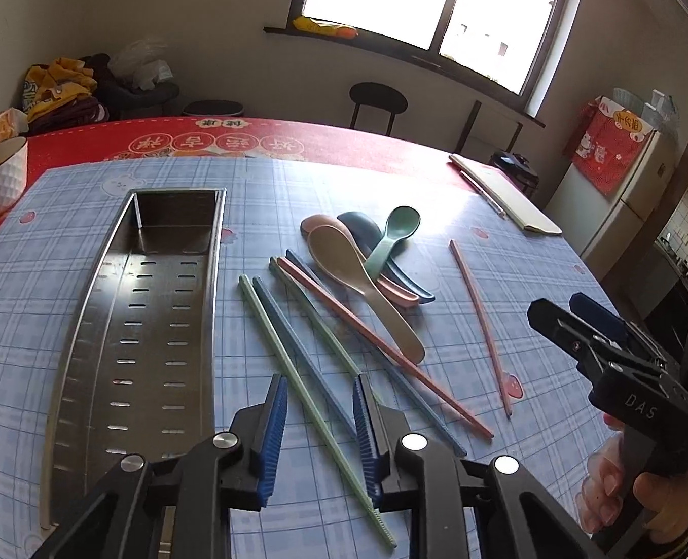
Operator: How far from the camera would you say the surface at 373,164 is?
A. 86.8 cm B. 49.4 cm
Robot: B
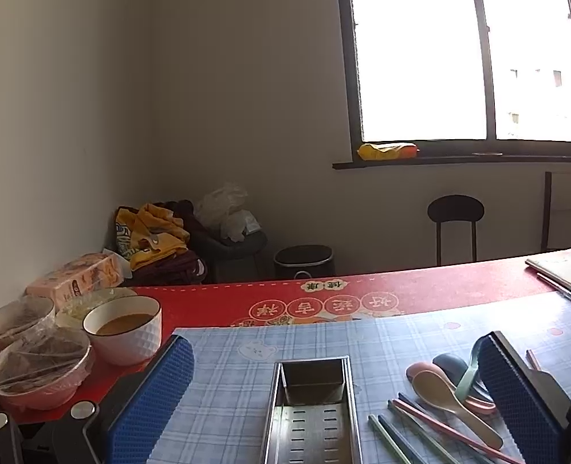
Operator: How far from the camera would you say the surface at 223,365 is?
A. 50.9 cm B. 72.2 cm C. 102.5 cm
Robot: A
